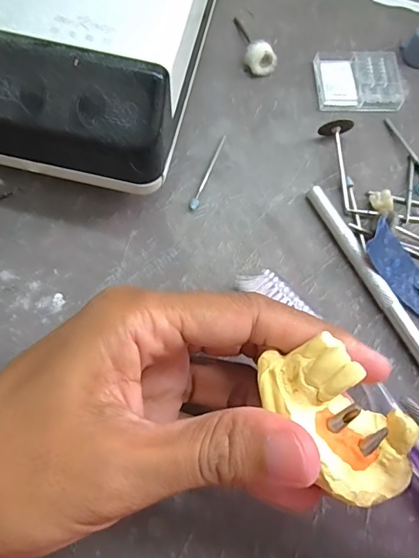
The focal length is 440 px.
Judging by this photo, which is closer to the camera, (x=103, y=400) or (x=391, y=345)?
(x=103, y=400)

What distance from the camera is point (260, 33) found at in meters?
0.255

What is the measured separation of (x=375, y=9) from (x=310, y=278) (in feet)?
0.593

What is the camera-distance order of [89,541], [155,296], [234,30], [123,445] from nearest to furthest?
[123,445] → [155,296] → [89,541] → [234,30]

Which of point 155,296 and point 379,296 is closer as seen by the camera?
point 155,296

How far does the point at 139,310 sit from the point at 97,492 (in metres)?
0.051

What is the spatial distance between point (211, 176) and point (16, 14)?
105 millimetres

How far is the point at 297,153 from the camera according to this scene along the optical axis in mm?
231

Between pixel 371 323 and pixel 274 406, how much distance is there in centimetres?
9.7

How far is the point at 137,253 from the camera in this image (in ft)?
0.677

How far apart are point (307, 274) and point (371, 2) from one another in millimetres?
183

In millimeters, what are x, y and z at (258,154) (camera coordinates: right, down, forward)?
(25, -65, 230)

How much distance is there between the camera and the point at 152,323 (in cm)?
13.4

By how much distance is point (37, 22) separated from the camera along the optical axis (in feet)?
0.517

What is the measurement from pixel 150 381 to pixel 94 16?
5.38 inches

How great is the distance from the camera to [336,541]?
17.6 centimetres

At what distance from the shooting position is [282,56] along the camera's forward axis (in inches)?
9.87

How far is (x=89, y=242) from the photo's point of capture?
0.206 meters

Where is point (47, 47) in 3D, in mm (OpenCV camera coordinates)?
(-58, -83, 155)

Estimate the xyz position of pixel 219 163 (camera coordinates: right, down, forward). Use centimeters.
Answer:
(0.5, -5.9, 22.4)

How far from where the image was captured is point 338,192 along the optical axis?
0.225 m

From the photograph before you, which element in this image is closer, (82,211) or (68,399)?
(68,399)

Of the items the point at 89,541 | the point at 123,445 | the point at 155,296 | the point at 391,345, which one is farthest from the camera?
the point at 391,345
